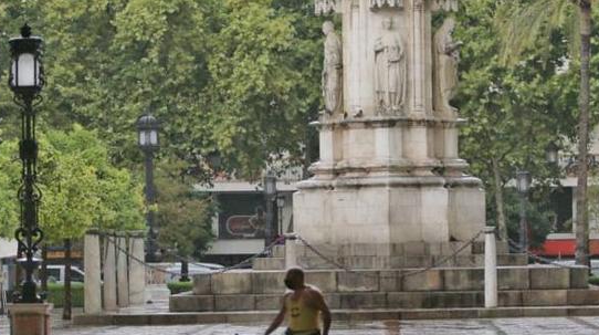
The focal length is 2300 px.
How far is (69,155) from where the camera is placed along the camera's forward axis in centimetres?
5386

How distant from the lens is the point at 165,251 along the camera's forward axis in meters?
78.7

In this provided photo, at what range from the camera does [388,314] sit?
43.1 meters

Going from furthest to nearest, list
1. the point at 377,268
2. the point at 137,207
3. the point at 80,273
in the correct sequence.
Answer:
the point at 80,273, the point at 137,207, the point at 377,268

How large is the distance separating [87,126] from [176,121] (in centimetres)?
274

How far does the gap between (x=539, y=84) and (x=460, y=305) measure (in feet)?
89.2

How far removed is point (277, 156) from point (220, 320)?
2986 cm

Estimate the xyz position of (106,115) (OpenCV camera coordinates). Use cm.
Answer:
(-592, -159, 7044)

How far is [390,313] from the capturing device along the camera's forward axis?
1697 inches

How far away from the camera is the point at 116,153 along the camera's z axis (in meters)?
70.3

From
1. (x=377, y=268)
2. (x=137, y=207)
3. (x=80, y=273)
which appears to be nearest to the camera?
(x=377, y=268)

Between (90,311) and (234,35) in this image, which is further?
(234,35)

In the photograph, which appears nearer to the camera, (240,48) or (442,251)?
(442,251)

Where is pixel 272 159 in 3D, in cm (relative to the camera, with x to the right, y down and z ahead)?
(-87, -25, 7419)

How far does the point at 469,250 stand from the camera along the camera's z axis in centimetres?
4660

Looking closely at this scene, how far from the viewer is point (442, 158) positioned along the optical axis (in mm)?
47452

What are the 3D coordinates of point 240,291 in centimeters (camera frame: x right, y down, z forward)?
(-119, 250, 4641)

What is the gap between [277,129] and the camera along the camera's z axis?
71060mm

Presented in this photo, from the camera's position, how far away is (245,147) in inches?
2794

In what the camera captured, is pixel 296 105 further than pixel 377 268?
Yes

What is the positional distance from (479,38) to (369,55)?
24.2 metres

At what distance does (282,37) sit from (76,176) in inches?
795

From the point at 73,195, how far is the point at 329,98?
6655 mm
